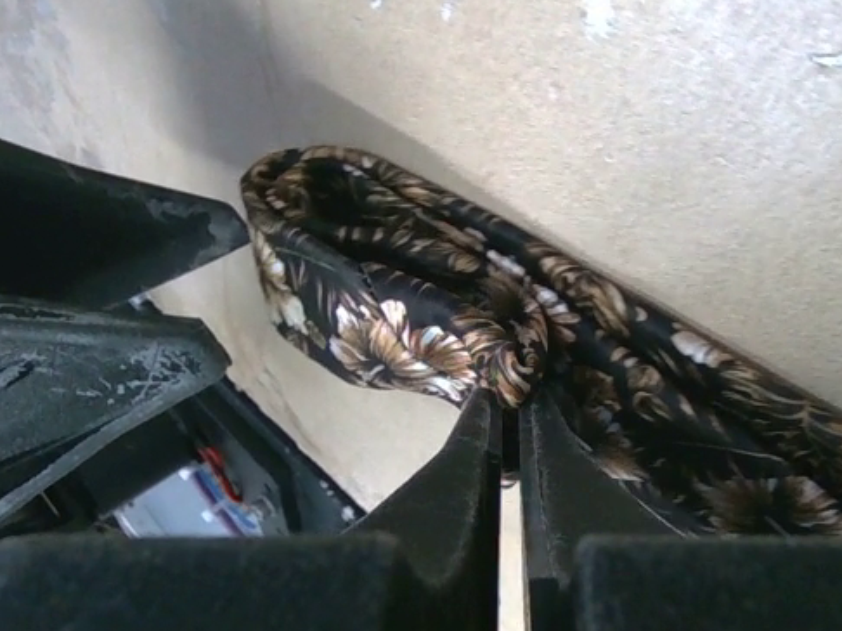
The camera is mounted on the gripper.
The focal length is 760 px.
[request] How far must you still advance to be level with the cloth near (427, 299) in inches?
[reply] Around 0.4 in.
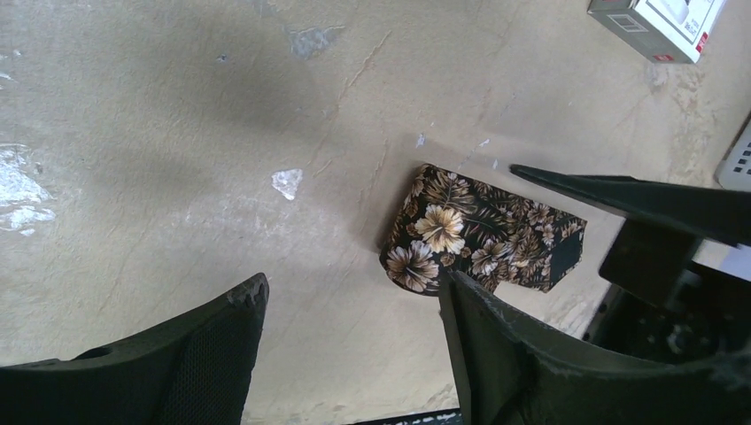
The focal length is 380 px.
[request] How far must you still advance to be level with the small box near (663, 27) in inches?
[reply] Around 7.3 in.
